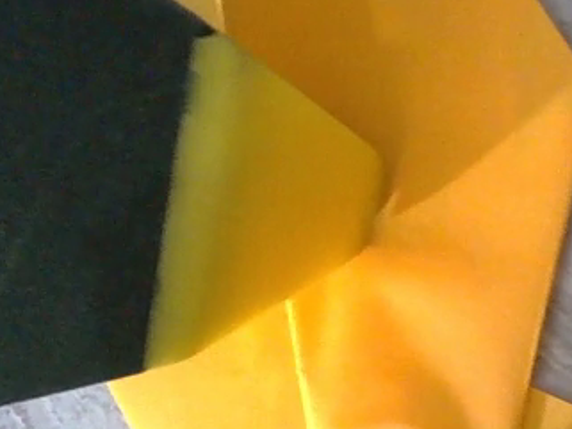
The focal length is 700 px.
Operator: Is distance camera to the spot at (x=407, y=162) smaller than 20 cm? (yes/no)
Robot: Yes
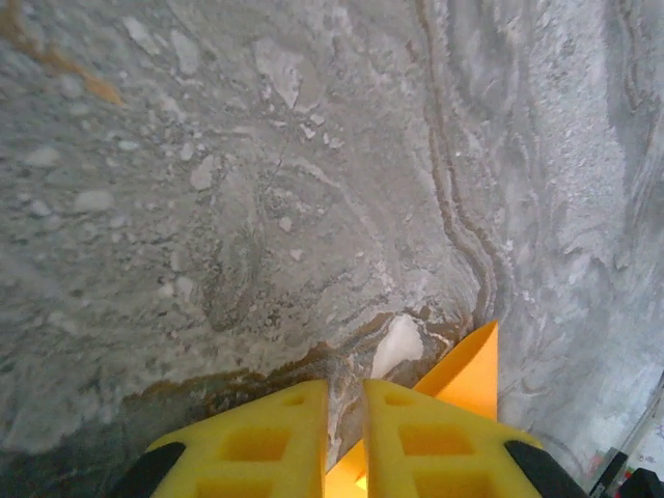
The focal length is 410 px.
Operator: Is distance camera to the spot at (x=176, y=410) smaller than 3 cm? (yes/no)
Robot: No
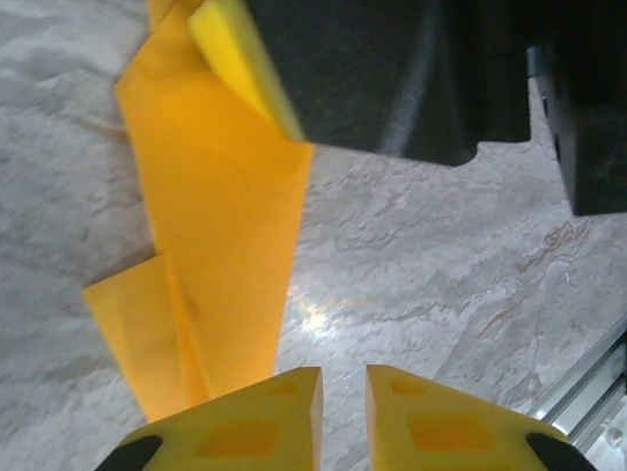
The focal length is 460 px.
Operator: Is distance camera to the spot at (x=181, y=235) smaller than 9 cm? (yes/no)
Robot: No
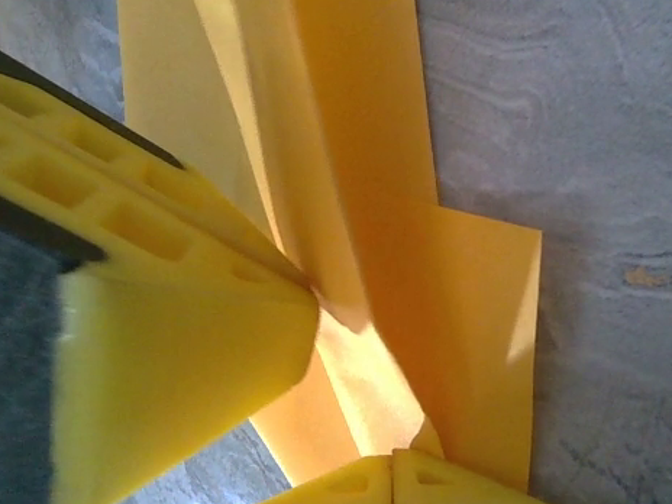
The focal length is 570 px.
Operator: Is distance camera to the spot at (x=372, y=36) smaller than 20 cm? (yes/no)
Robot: Yes
